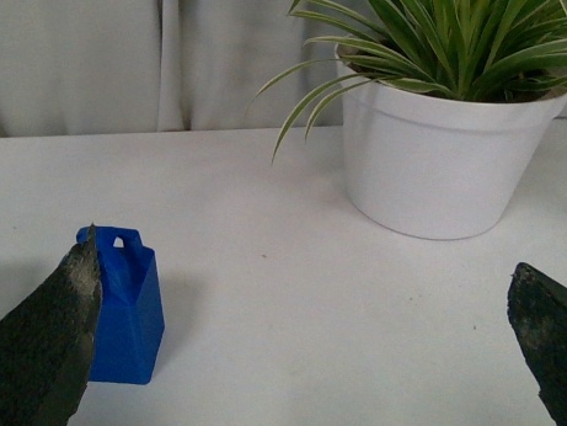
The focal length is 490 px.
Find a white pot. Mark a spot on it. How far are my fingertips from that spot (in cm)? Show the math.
Where the fingertips would meet: pixel (293, 273), depth ≈ 10.0 cm
White pot: pixel (439, 152), depth ≈ 34.7 cm
Ahead = object depth - fingertip depth = 34.7 - 10.0 = 24.7 cm
Right of the fingertips ≈ 12.3 cm
Down from the fingertips ≈ -3.1 cm
Total distance = √(ahead² + right² + down²) = √(24.7² + 12.3² + (-3.1)²) = 27.8 cm
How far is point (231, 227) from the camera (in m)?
0.423
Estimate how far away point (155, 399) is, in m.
0.282
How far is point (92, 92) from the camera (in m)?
0.543
